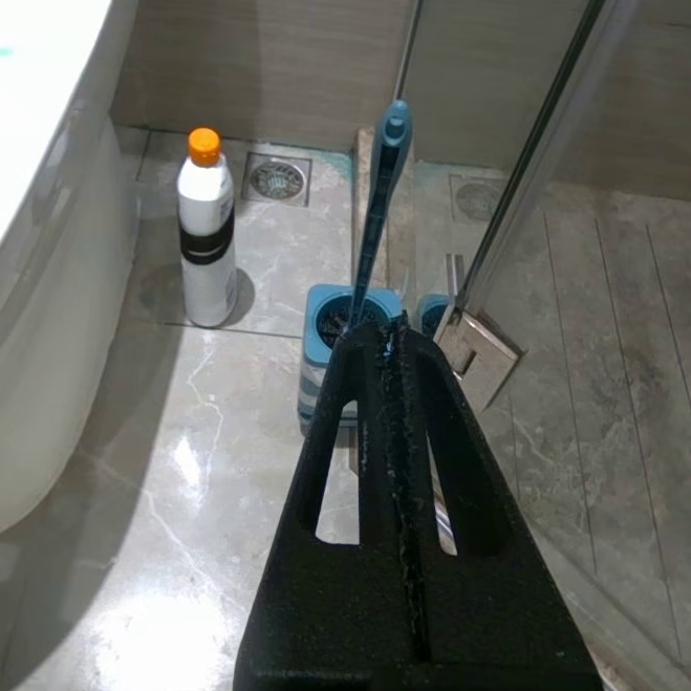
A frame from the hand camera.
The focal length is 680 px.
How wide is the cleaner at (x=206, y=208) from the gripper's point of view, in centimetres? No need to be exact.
My estimate is 6 centimetres.
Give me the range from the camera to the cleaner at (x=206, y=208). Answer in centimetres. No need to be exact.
Somewhere near 71 centimetres.
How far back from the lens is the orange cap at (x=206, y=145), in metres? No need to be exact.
The camera is 0.67 metres from the orange cap at (x=206, y=145).
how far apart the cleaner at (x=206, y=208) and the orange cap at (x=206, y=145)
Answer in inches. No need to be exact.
3 inches or so.
